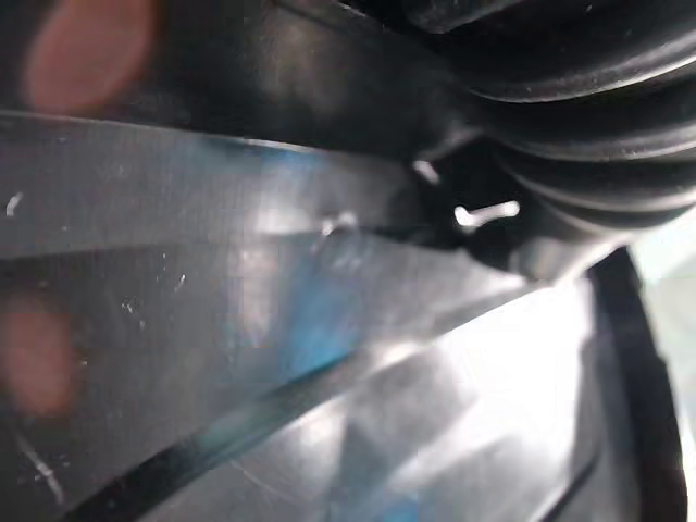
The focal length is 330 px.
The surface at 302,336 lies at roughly 0.091 metres from the camera.
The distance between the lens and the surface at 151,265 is 0.073 metres.
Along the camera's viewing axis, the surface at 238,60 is 0.069 metres out.
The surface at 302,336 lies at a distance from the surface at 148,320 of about 0.037 metres.
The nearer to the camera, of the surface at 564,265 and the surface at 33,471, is the surface at 33,471.
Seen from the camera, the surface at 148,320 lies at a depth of 0.071 metres.
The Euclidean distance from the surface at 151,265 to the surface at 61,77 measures 0.038 metres.
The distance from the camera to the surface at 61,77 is 0.061 metres.
